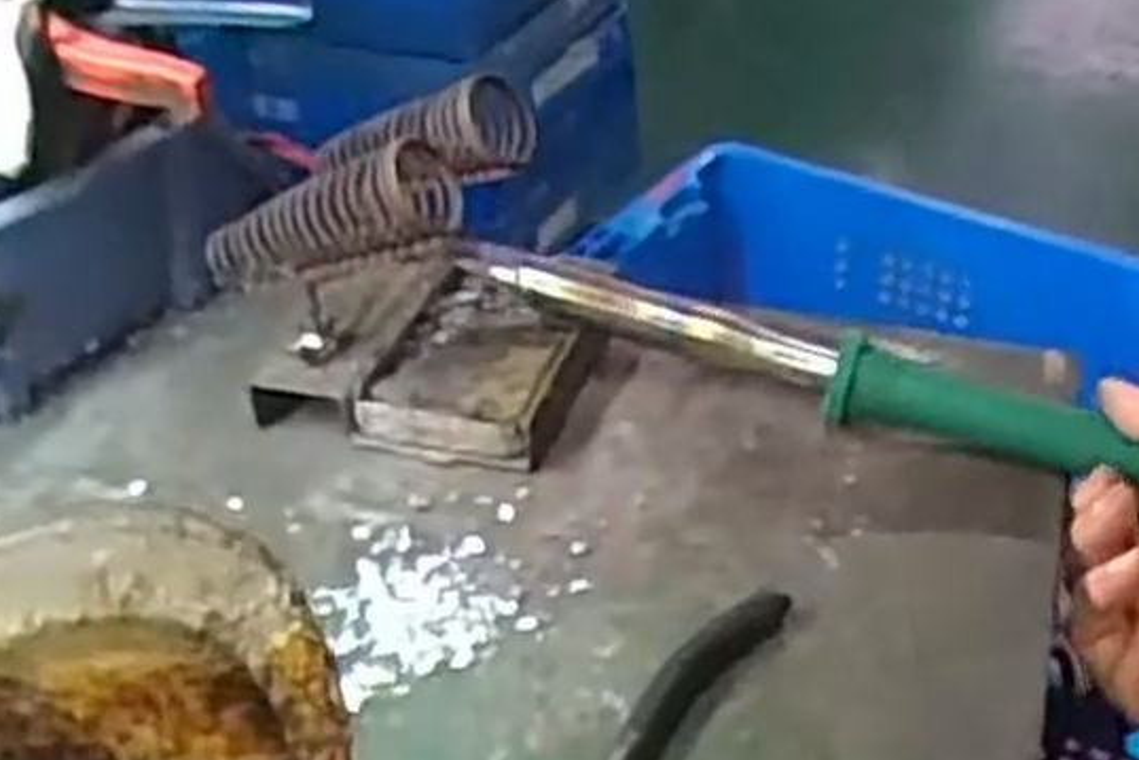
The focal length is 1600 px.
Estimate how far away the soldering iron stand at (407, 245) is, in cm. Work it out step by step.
Opposite edges: (409, 100), (526, 472)
Real size ≈ 13.6 cm
Size in the image = √((526 - 409)² + (472 - 100)²) = 390 px
Distance from the camera = focal length · real size / size in the image = 1600 · 13.6 / 390 = 55.8 cm
